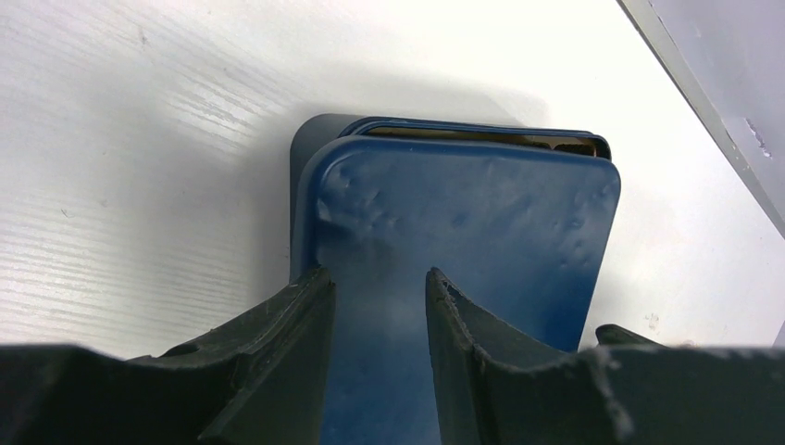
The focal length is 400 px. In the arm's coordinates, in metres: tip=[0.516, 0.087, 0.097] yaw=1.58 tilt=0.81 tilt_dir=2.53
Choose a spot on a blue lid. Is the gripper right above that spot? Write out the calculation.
Blue lid: at (489, 210)
Going straight down, the gripper lands at: (364, 264)
Offset right in the image ~ 0.061 m
Offset up in the image ~ 0.016 m
Image right, in the arm's axes = (cos(yaw), sin(yaw)) = (cos(1.58), sin(1.58)) = (-0.009, 1.000)
Image up, in the arm's axes = (-sin(yaw), cos(yaw)) = (-1.000, -0.009)
Move = offset right * image right + offset up * image up = 0.061 * (-0.009, 1.000) + 0.016 * (-1.000, -0.009) = (-0.017, 0.061) m
New position = tip + move = (0.516, 0.087) + (-0.017, 0.061) = (0.499, 0.148) m
Length of the move = sqrt((-0.017)**2 + 0.061**2) = 0.063 m
Lined up (within 0.02 m)? 0.063 >= 0.02, so no
